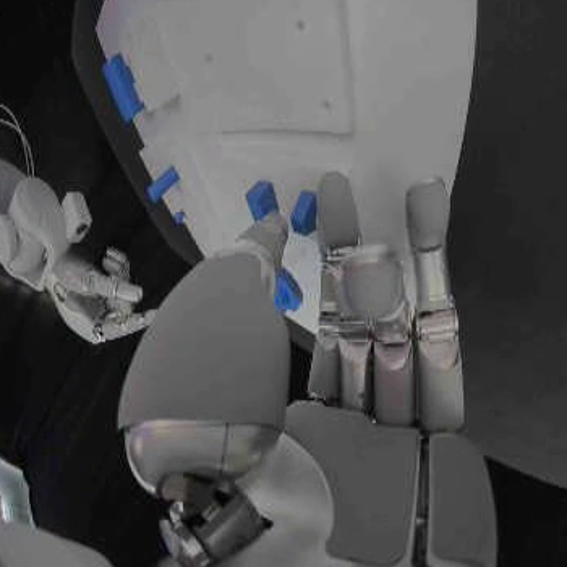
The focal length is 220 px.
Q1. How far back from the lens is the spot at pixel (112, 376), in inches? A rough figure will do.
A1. 34 in

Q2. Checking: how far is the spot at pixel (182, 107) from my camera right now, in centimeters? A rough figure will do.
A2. 17 cm

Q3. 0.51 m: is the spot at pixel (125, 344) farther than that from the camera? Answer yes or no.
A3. Yes

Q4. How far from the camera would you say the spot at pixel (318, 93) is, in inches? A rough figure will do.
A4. 3 in

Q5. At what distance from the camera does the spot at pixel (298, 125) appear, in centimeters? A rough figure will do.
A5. 10 cm

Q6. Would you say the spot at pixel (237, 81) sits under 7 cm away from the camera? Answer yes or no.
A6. No

